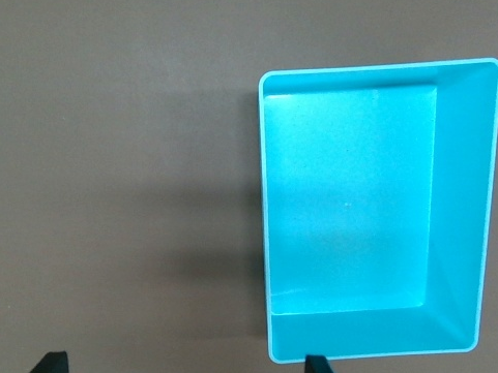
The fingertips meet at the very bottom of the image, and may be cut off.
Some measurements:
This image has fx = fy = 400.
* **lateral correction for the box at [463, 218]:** right
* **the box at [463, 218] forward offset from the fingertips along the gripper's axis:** 296mm
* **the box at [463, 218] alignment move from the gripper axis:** 297mm right; 27mm up
